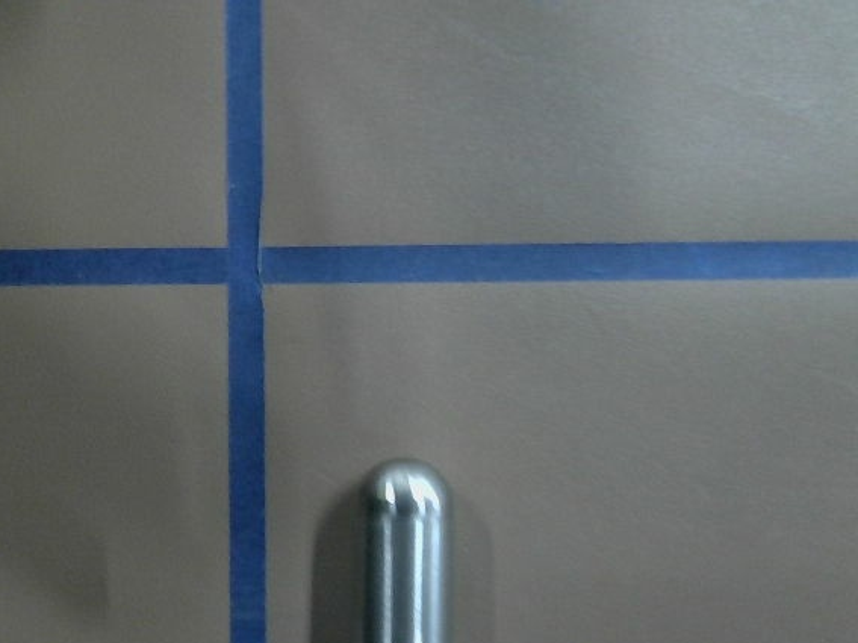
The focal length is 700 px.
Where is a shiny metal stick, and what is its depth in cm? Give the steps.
Location: (406, 495)
Edges: (364, 592), (446, 593)
Apparent size = sqrt((446 - 364)^2 + (593 - 592)^2) = 82 px
True size: about 2.0 cm
Distance from the camera = focal length * true size / apparent size = 700 * 2.0 / 82 = 17.1 cm
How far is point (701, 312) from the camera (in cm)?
18.1
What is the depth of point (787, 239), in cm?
18.0
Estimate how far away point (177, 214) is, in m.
0.19
